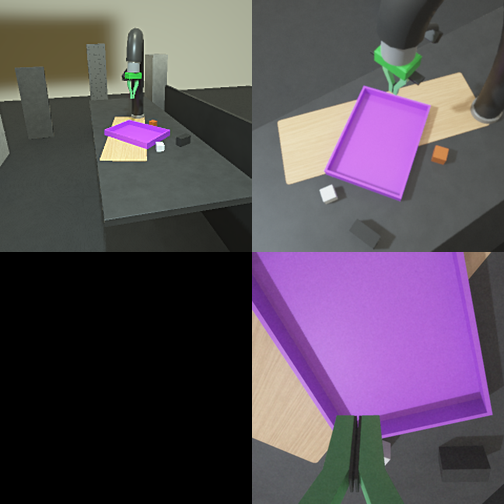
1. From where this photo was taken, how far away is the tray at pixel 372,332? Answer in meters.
0.316 meters
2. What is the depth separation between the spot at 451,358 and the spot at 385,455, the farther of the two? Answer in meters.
0.079 meters
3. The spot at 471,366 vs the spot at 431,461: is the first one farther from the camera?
no
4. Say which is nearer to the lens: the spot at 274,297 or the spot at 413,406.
the spot at 274,297
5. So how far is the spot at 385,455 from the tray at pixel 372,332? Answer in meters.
0.199 meters
